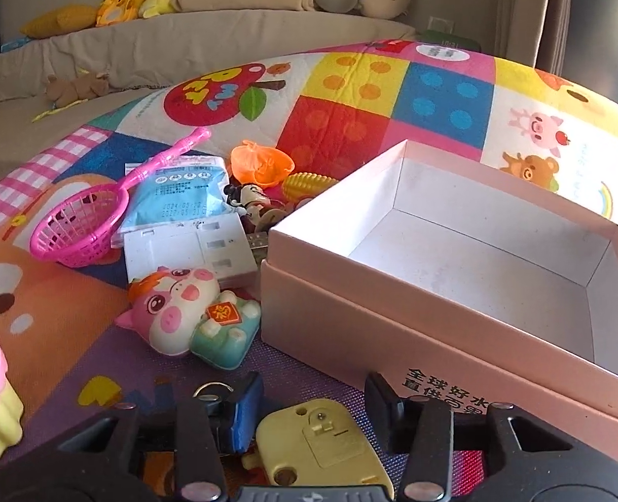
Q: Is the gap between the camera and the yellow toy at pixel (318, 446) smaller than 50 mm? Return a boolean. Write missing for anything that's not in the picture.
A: false
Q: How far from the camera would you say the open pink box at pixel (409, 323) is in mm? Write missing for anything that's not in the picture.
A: 145 mm
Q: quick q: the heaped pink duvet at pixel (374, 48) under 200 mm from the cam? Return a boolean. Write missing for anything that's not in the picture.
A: missing
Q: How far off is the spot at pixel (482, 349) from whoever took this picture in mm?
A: 133 mm
